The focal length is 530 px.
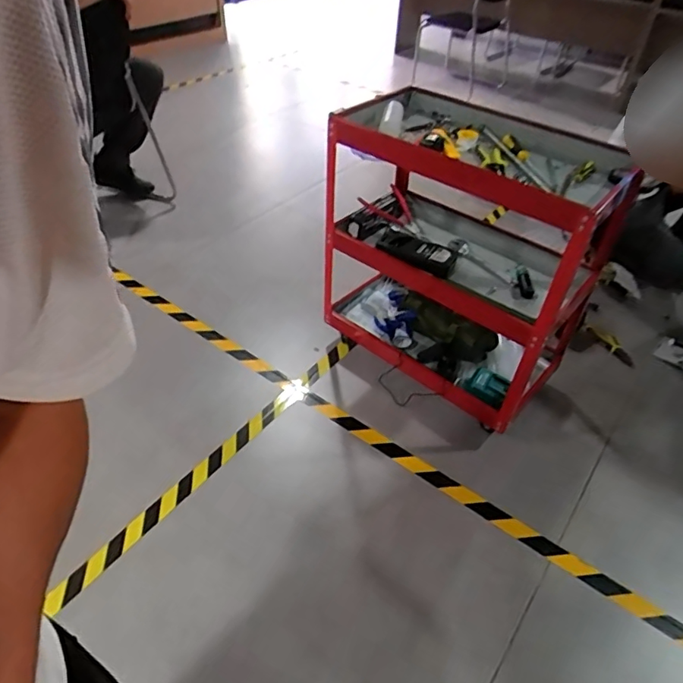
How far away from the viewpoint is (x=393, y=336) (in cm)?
163.2

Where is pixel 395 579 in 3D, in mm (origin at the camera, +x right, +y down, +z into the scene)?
(121, 530, 1176)

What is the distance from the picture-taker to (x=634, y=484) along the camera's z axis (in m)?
1.319

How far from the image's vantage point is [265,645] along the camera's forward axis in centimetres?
107.3

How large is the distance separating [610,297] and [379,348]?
0.900m

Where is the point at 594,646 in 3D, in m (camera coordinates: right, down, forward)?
(0.510, 0.614, 1.065)

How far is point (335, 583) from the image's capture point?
117.1 cm

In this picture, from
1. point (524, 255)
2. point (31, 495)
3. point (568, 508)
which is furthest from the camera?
point (524, 255)

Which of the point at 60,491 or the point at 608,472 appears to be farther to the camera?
the point at 608,472

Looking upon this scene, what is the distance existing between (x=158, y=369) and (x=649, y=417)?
1.423 metres

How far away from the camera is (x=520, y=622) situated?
1.099 m

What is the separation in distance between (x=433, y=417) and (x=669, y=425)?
2.018ft

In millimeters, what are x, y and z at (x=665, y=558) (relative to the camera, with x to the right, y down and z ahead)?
(726, 485, 1183)

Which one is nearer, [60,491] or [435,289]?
[60,491]

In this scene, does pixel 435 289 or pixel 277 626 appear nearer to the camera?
pixel 277 626

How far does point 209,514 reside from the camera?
50.23 inches

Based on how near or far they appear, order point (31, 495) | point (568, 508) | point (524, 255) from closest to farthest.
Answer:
1. point (31, 495)
2. point (568, 508)
3. point (524, 255)

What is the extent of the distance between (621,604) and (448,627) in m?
0.373

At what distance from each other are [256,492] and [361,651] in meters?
0.443

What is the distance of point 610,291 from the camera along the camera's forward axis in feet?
6.226

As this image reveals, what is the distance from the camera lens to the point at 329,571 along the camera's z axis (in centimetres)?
119.1

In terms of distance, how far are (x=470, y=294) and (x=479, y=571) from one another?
0.627 metres

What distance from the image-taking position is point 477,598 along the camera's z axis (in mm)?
1137
